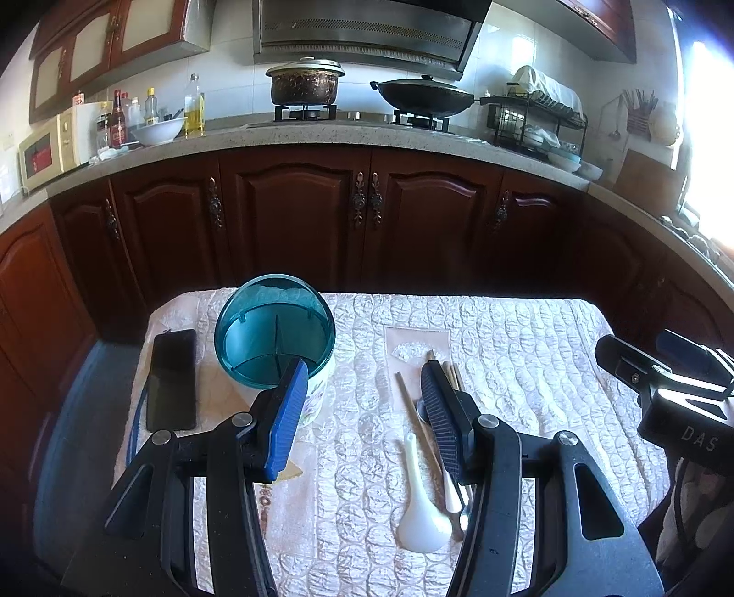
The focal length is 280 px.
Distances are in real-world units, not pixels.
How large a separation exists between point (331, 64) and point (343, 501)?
3.227 ft

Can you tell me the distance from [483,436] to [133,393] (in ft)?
1.44

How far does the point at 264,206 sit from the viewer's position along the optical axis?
0.69 m

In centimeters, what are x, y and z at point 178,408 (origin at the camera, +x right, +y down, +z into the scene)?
(-23.2, 13.5, 28.2)

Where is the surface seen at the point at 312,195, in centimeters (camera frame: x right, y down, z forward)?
(-13.1, -27.0, 68.9)

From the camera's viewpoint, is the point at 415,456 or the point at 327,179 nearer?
the point at 415,456

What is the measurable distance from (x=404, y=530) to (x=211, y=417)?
0.827 feet

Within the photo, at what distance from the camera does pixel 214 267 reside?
2.533 feet

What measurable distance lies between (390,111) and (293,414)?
4.121 ft

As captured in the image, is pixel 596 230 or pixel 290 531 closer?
pixel 290 531

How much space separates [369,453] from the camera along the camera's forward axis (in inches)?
11.01

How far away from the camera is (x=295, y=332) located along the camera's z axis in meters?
0.30

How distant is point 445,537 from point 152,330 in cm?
49.4

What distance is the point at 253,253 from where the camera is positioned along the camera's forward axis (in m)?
0.77

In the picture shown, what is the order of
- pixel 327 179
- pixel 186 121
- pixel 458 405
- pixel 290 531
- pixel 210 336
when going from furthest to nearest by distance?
pixel 186 121
pixel 327 179
pixel 210 336
pixel 290 531
pixel 458 405

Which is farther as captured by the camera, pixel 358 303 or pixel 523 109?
pixel 523 109

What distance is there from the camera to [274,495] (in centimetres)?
22.7

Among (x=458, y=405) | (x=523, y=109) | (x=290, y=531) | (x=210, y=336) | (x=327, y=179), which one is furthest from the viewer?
(x=523, y=109)

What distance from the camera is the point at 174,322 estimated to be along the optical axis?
0.37 meters

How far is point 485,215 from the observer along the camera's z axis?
0.77 meters

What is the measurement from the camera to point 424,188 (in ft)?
2.32

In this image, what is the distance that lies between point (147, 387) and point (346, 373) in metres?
0.29

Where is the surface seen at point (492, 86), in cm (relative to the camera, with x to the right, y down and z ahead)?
(59.5, -98.6, 92.4)
